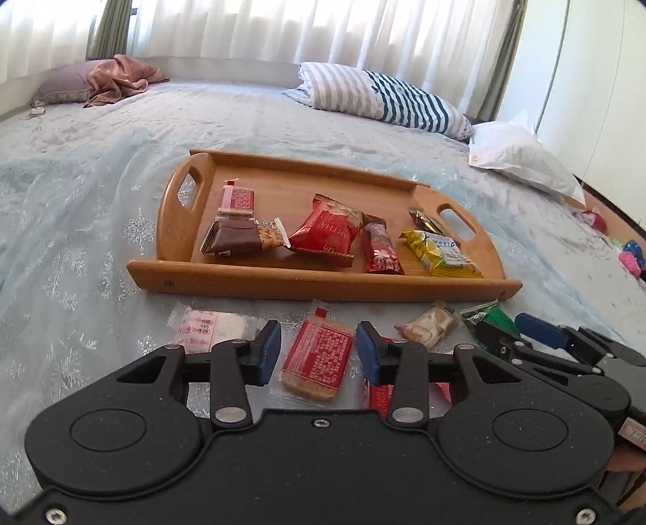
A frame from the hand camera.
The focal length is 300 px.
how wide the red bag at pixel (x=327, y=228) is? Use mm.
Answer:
45
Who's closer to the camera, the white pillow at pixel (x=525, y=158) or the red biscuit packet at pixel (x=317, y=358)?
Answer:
red biscuit packet
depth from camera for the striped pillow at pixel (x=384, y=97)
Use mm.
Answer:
1173
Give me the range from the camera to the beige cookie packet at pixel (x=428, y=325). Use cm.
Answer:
21.4
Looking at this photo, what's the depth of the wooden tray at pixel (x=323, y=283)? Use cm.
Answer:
21.9
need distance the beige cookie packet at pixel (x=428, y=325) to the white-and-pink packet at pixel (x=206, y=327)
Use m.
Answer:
0.157
